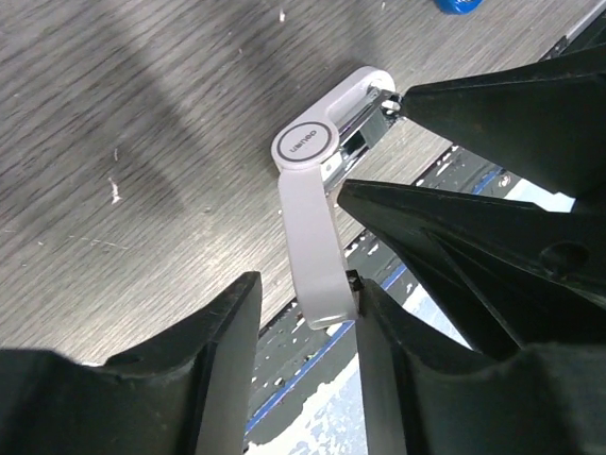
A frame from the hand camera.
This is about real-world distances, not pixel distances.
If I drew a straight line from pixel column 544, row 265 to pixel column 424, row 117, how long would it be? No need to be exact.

91 mm

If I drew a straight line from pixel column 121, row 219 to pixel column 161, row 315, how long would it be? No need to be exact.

50 mm

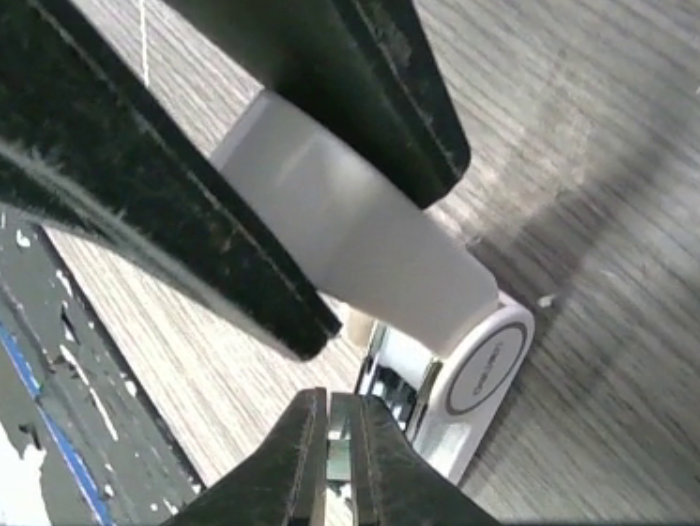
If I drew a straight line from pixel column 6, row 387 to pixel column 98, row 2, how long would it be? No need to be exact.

179 mm

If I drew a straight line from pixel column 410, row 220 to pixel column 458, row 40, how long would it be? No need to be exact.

69 mm

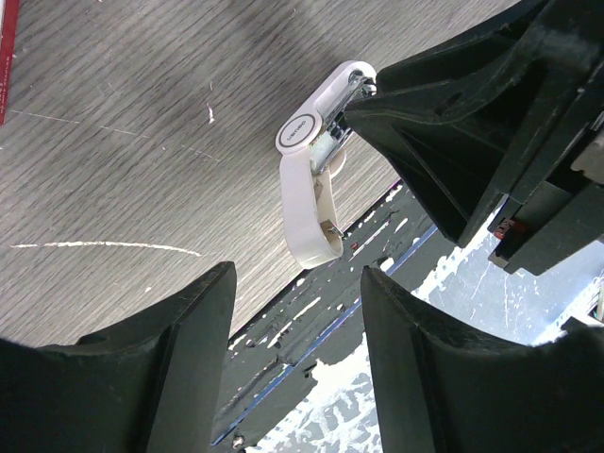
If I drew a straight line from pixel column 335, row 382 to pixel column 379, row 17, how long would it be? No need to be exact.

274 mm

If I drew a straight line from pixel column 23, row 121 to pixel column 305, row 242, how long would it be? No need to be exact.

112 mm

